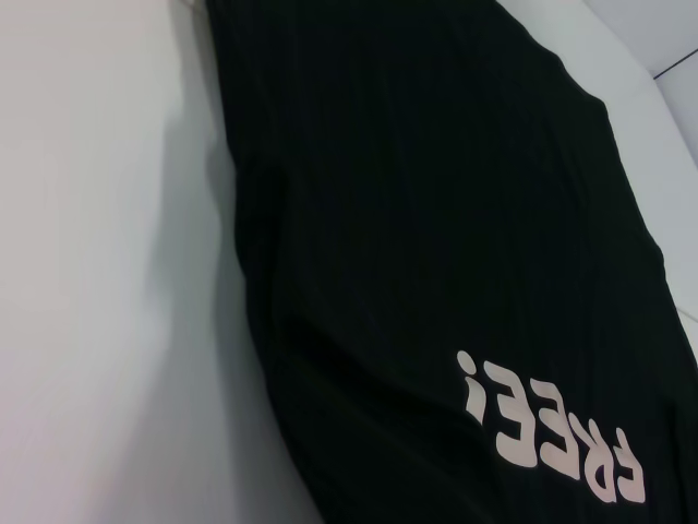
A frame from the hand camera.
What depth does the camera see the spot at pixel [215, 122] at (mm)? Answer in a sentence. The spot at pixel [215, 122] lies at roughly 290 millimetres from the camera.
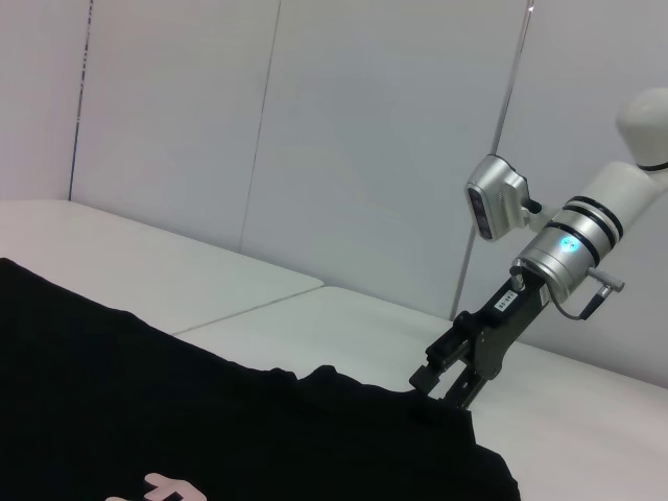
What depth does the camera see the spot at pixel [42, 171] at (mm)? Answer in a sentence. The spot at pixel [42, 171] lies at roughly 1118 millimetres from the camera.
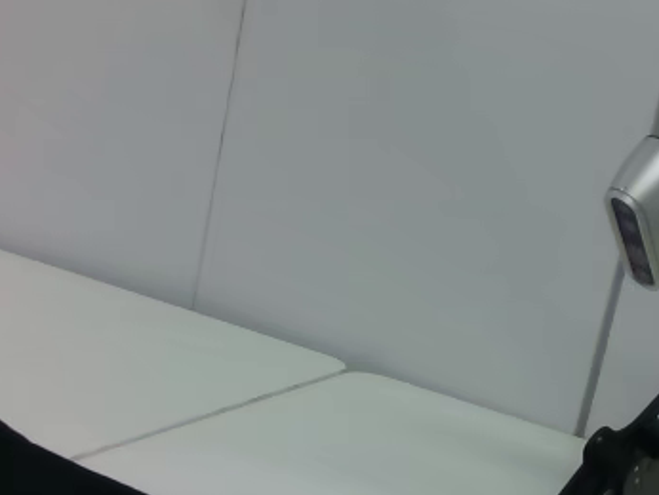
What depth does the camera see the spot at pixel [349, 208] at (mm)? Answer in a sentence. The spot at pixel [349, 208] lies at roughly 971 millimetres from the camera.
